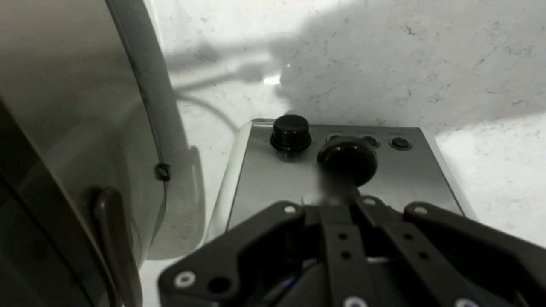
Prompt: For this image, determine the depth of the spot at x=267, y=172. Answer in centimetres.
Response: 20

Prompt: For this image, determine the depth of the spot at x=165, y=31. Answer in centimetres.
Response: 23

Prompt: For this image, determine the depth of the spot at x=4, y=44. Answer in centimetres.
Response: 12

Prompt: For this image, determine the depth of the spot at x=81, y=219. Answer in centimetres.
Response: 16

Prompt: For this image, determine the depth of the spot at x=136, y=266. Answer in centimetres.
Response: 21

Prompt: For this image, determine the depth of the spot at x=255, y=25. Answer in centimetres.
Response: 23

